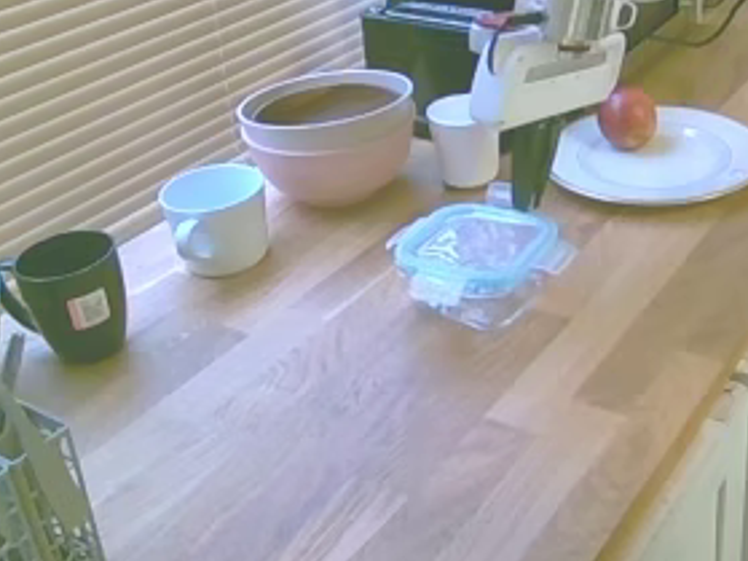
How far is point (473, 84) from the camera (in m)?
0.893
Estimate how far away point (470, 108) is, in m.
0.898
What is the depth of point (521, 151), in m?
0.981
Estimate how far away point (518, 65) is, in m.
0.883
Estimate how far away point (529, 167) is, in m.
0.982
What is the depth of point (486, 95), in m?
0.886
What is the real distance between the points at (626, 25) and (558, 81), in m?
0.090
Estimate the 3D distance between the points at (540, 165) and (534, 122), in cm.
5.0
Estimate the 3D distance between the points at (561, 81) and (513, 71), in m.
0.082
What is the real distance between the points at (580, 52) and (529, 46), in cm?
6.4
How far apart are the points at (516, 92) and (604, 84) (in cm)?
14.9
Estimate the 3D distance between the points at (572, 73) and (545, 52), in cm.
5.8
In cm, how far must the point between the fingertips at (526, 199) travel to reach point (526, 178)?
2.9
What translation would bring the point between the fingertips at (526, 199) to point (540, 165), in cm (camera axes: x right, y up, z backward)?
1.2, 3.3, 2.6
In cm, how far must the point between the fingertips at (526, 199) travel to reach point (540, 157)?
5.2
